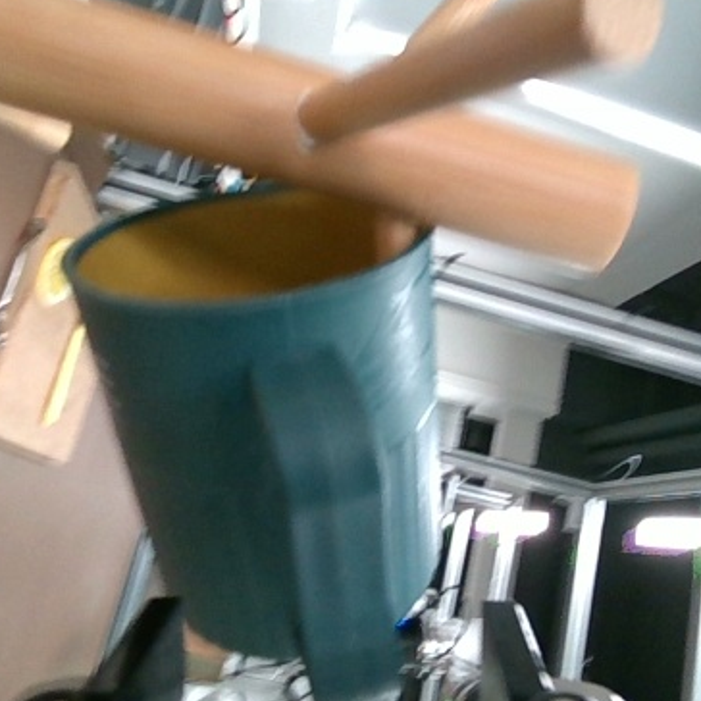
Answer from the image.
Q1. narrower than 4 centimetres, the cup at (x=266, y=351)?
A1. no

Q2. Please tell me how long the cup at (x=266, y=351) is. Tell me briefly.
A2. About 10.8 centimetres.

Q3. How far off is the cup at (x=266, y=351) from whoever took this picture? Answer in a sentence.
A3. I'd say 12.9 centimetres.

